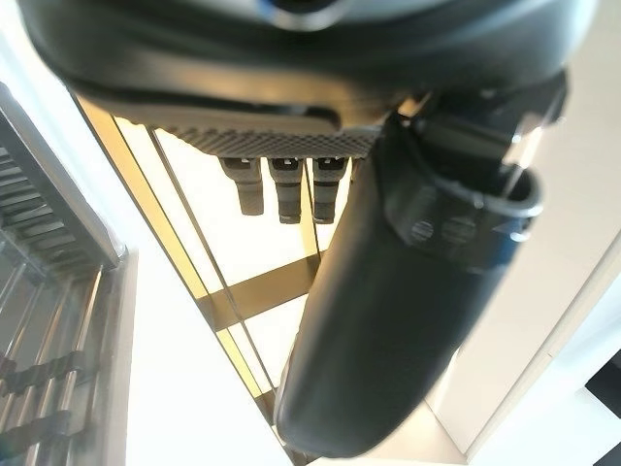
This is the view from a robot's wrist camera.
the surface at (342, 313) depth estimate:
67 millimetres
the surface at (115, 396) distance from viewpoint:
259 millimetres
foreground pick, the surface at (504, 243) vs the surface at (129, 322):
the surface at (504, 243)
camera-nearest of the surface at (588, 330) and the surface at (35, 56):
the surface at (35, 56)
